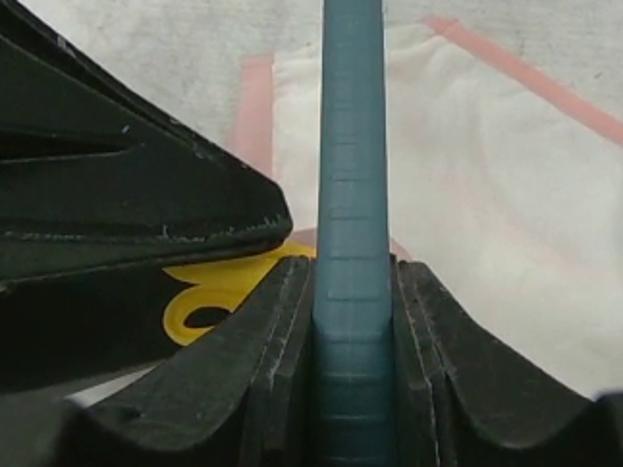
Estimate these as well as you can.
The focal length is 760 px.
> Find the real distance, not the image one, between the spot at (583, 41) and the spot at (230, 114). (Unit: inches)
It's about 6.4 in.
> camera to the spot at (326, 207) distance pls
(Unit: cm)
I'd say 11.4 cm.
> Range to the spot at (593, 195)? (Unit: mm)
The depth is 297 mm.
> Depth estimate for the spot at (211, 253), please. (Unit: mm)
152 mm or so.
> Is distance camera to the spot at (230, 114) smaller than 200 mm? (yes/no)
no
